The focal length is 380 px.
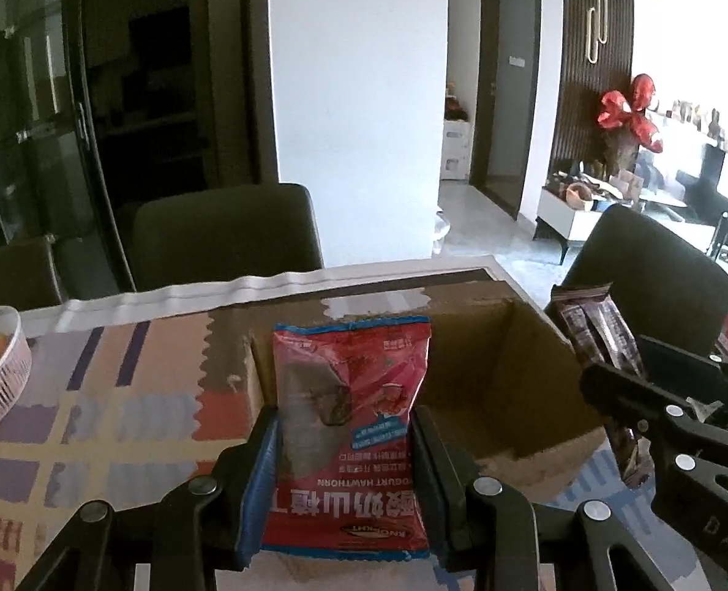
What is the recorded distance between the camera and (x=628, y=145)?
1.981m

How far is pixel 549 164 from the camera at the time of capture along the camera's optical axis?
7.323ft

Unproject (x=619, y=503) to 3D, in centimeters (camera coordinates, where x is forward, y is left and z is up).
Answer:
(27.8, -27.0, -20.8)

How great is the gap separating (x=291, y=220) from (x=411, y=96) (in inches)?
31.61

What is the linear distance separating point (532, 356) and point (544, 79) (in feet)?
8.450

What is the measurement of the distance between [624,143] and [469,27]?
1.835m

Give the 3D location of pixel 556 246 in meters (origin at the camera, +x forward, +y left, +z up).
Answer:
(2.470, -1.397, 0.374)

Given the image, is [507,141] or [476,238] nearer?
[476,238]

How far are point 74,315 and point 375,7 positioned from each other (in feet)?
4.033

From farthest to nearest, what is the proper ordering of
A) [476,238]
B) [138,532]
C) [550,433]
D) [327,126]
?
[476,238] > [327,126] > [550,433] > [138,532]

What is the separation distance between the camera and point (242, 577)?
234mm

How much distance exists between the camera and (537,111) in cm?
221.0

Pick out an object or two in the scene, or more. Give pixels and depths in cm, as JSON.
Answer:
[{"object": "open cardboard box", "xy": [502, 388], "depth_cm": 34.6}, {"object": "patterned table mat", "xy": [103, 394], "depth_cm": 38.5}, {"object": "red snack bag", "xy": [351, 424], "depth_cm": 10.7}, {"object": "brown bar", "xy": [592, 333], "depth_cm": 14.3}]

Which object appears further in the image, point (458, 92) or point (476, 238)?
point (458, 92)

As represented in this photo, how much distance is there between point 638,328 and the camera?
0.609 m

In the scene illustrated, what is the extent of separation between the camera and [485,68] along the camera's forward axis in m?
2.855

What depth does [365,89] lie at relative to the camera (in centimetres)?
115.0

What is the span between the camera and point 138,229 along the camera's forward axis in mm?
643
